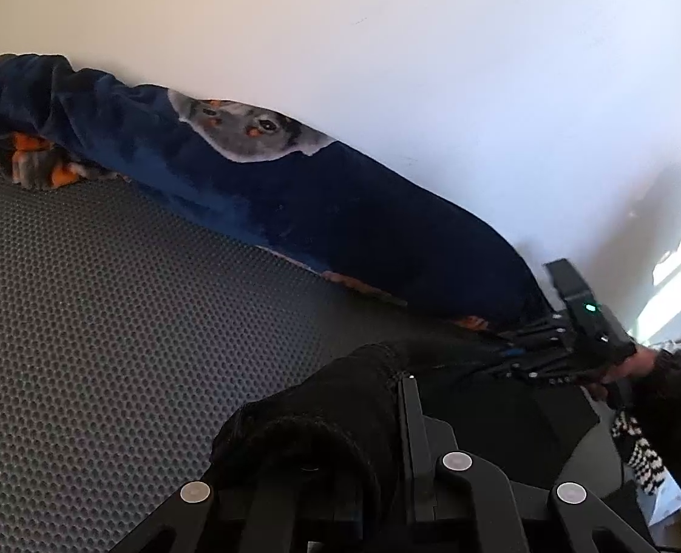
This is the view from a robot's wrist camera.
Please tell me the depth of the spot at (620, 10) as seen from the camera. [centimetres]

25.1 cm

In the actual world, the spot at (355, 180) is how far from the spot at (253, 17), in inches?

6.9 in

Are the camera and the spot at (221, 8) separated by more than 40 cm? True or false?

False

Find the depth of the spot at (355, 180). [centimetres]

30.4 cm

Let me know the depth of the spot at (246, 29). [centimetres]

26.8 cm

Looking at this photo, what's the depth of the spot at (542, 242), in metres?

0.508 m

